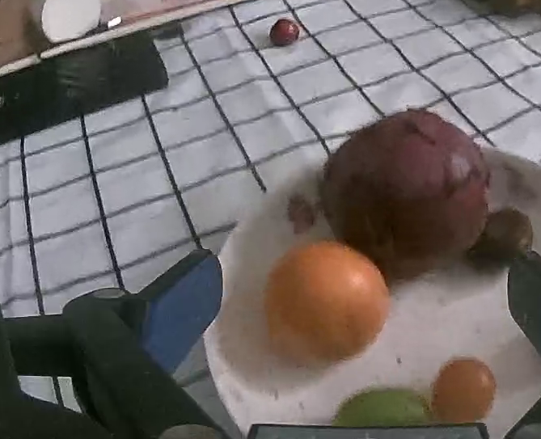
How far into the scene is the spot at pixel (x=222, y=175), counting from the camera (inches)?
approximately 14.2 inches
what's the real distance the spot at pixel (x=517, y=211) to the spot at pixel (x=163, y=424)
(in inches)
approximately 10.0 inches
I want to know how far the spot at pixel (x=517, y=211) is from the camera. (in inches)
approximately 11.2 inches
